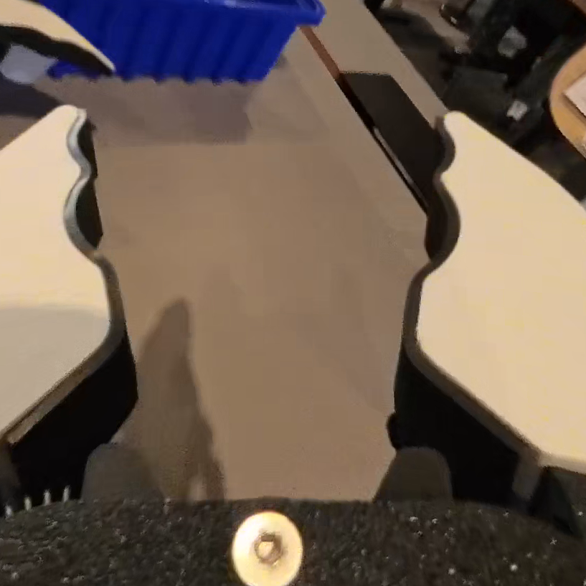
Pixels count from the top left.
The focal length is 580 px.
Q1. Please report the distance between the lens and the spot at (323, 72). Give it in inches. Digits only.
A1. 25.5

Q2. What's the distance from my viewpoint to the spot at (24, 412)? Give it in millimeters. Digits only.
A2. 67

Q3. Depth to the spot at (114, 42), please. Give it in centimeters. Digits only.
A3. 44.0

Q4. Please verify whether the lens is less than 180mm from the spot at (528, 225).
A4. yes

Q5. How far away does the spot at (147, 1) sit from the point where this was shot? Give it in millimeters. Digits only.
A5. 400

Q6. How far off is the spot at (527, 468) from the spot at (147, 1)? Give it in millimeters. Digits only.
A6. 434

